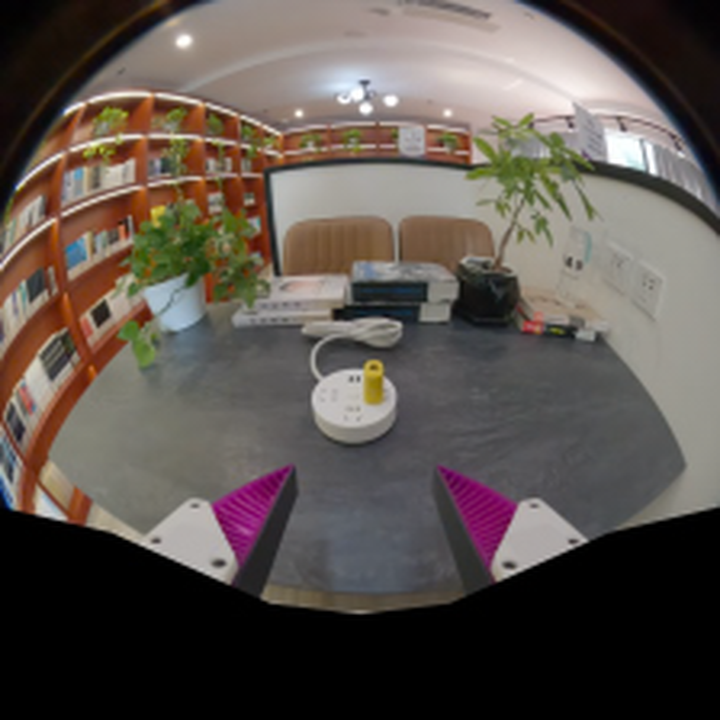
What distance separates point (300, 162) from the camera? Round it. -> From the lens, point (300, 162) is about 127 centimeters away.
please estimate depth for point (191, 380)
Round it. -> The depth at point (191, 380) is 42 centimeters.
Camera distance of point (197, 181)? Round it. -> Point (197, 181) has a depth from the camera of 189 centimeters.
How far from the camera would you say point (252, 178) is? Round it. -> Point (252, 178) has a depth from the camera of 306 centimeters.
